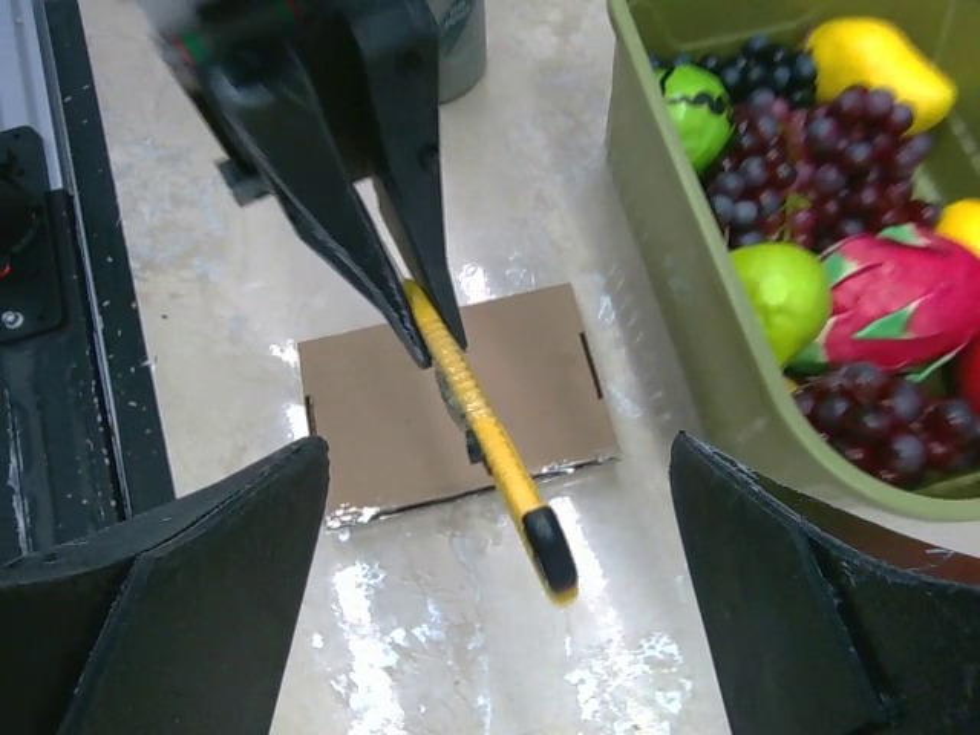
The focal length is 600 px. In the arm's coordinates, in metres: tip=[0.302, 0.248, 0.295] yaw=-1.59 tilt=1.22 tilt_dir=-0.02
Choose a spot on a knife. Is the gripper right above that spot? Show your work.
Knife: at (486, 429)
Spot straight below the gripper: (498, 470)
Gap right in the picture ~ -0.003 m
Gap up in the picture ~ 0.014 m
Picture right, in the arm's axes = (cos(yaw), sin(yaw)) = (cos(-1.59), sin(-1.59)) = (-0.019, -1.000)
Picture up, in the arm's axes = (-sin(yaw), cos(yaw)) = (1.000, -0.019)
Move = gap right * picture right + gap up * picture up = -0.003 * (-0.019, -1.000) + 0.014 * (1.000, -0.019) = (0.014, 0.003) m
Goal = tip + move = (0.302, 0.248) + (0.014, 0.003) = (0.316, 0.251) m
Distance to move = sqrt(0.014**2 + 0.003**2) = 0.014 m
Lined up (within 0.02 m)? 0.014 < 0.02, so yes
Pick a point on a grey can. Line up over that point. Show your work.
Grey can: at (455, 40)
Spot straight below the gripper: (498, 470)
Gap right in the picture ~ -0.036 m
Gap up in the picture ~ 0.375 m
Picture right, in the arm's axes = (cos(yaw), sin(yaw)) = (cos(-1.59), sin(-1.59)) = (-0.019, -1.000)
Picture up, in the arm's axes = (-sin(yaw), cos(yaw)) = (1.000, -0.019)
Move = gap right * picture right + gap up * picture up = -0.036 * (-0.019, -1.000) + 0.375 * (1.000, -0.019) = (0.376, 0.029) m
Goal = tip + move = (0.302, 0.248) + (0.376, 0.029) = (0.678, 0.277) m
Distance to move = sqrt(0.376**2 + 0.029**2) = 0.377 m
Lined up before the move (within 0.02 m)? 0.377 >= 0.02, so no
